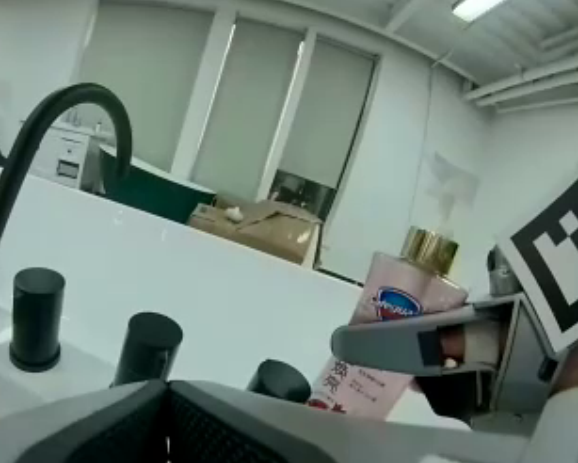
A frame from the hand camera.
Query: Can the camera see the bottle right now?
Result: yes
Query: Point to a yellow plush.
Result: This photo doesn't show any yellow plush.
